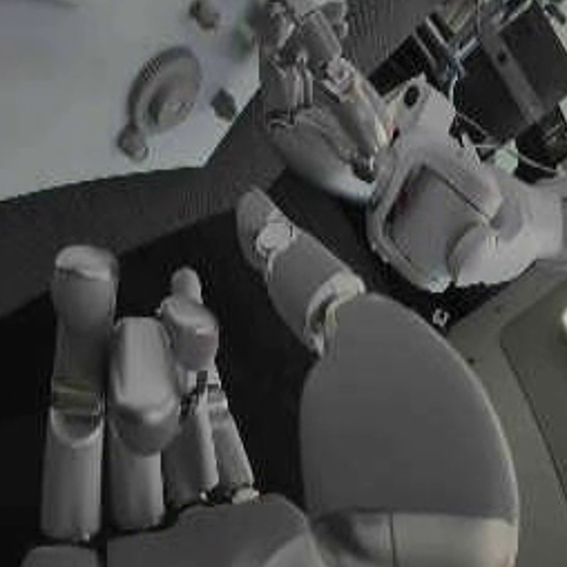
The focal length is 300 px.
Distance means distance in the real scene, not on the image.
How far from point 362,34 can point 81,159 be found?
43.3 centimetres

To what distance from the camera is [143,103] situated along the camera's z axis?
180mm

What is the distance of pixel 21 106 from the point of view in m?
0.109

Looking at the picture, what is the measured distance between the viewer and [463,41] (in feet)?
3.328

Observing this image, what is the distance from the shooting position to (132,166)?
241mm

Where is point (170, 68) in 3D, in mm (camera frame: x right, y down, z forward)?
(-72, -117, 175)

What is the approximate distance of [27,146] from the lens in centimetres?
12.9

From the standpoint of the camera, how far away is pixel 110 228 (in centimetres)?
29.9

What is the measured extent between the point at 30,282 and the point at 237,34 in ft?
0.843

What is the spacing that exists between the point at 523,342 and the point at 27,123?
2.325 metres

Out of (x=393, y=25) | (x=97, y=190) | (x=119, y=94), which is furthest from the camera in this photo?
(x=393, y=25)

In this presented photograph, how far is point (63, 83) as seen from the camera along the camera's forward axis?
125 mm

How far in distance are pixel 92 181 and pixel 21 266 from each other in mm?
87

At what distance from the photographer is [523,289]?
6.400ft

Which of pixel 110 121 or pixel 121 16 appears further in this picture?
pixel 110 121

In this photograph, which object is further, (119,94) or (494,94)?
(494,94)

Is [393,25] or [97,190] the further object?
[393,25]

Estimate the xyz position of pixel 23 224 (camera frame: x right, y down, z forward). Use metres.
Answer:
(-0.191, -0.041, 0.170)

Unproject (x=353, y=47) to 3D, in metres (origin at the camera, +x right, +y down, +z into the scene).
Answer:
(0.117, -0.307, 0.434)

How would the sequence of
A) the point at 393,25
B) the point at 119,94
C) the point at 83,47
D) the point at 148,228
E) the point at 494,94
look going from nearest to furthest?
1. the point at 83,47
2. the point at 119,94
3. the point at 148,228
4. the point at 393,25
5. the point at 494,94

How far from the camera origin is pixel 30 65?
9.9cm

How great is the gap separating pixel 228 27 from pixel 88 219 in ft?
0.612
